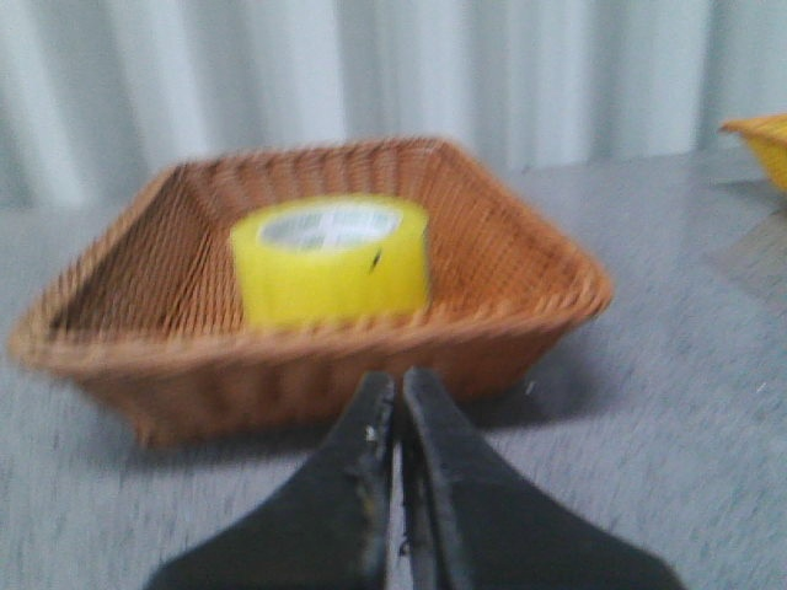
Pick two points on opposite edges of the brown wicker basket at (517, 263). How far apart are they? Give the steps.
Actual size ≈ 25.6 cm
Edge pixels: (12, 330), (572, 241)
Size in pixels = sqrt((572 - 12)^2 + (330 - 241)^2) = 567 px
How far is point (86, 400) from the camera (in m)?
0.31
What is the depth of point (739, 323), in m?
0.35
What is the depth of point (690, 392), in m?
0.29
